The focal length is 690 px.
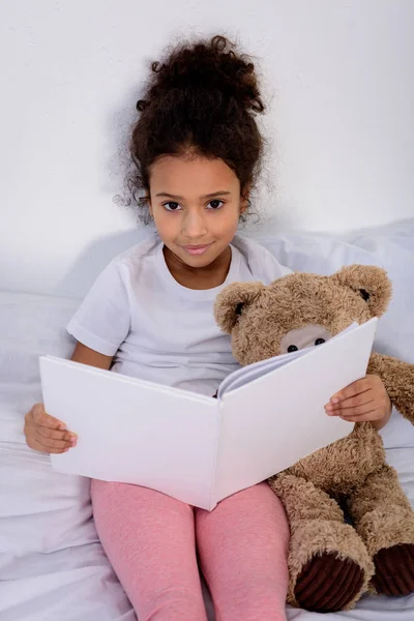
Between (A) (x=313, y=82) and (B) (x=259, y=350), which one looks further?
(A) (x=313, y=82)

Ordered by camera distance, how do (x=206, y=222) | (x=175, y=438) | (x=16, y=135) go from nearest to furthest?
(x=175, y=438), (x=206, y=222), (x=16, y=135)

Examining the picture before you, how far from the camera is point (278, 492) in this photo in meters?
1.03

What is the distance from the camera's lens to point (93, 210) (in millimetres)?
1350

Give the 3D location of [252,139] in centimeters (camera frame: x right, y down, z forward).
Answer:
(8, -29, 117)

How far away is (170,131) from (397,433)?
65 centimetres

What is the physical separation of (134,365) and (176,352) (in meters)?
0.08

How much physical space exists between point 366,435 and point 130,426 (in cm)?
37

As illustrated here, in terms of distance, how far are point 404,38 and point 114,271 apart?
2.44ft

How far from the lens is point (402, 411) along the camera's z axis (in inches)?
40.9

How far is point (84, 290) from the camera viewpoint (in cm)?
140

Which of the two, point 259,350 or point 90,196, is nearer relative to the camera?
point 259,350

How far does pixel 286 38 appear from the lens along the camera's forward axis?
4.28 ft

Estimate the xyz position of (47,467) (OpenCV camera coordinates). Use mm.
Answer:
(-250, 245, 1072)

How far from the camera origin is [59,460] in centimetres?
96

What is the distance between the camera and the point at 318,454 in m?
1.02

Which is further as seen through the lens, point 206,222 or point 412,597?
point 206,222

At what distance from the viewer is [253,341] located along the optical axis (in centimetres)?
102

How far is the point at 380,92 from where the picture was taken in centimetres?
139

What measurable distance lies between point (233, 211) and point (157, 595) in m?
0.60

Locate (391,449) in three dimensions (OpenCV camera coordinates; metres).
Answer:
(0.33, 0.24, 1.21)

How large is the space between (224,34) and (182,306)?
52 cm

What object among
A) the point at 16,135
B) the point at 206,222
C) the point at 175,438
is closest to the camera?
the point at 175,438
